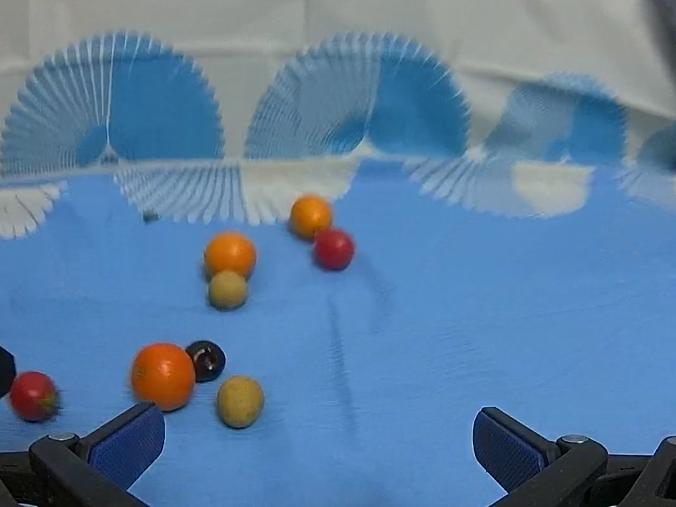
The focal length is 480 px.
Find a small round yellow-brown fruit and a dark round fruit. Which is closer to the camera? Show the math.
Small round yellow-brown fruit: at (240, 395), depth ≈ 24.4 cm
Dark round fruit: at (209, 358), depth ≈ 27.1 cm
Comparison: 24.4 < 27.1
Answer: small round yellow-brown fruit
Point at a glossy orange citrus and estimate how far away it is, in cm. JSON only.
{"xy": [163, 375], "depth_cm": 24.1}
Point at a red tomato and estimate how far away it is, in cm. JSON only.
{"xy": [32, 395], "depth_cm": 23.1}
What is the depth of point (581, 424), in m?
0.244
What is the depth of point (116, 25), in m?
0.420
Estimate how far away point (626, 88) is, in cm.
53.4
